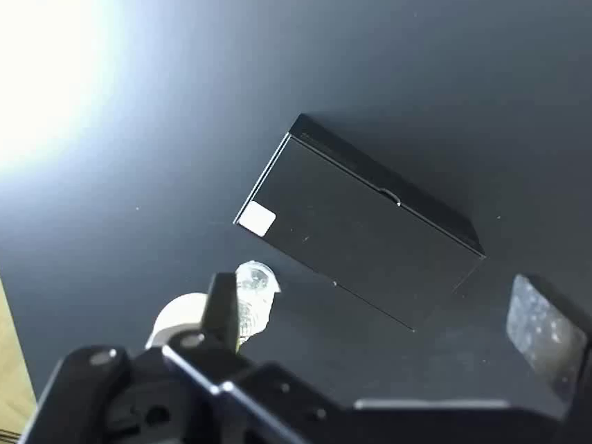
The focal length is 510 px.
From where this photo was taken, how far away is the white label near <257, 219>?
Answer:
It's 45.8 centimeters away.
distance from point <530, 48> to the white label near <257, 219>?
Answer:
Around 27.5 centimeters, point to point.
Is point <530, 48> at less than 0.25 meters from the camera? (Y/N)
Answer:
N
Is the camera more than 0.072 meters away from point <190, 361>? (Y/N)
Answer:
Y
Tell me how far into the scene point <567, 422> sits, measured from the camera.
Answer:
Looks like 8.0 centimeters.
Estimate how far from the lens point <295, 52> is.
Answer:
Around 46.9 centimeters.
